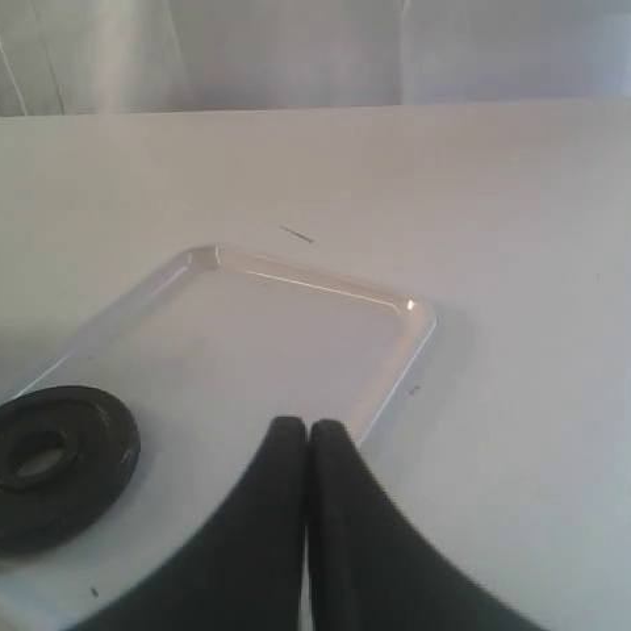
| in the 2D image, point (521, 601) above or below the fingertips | below |
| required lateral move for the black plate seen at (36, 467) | left |
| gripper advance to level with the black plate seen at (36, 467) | 175 millimeters |
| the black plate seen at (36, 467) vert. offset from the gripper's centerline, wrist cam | down: 127 millimeters |
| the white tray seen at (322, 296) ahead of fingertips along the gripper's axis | 290 millimeters |
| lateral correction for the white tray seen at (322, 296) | right |
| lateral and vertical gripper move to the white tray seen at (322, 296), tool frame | right: 14 millimeters, then down: 81 millimeters |
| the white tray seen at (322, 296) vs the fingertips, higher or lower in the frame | higher |
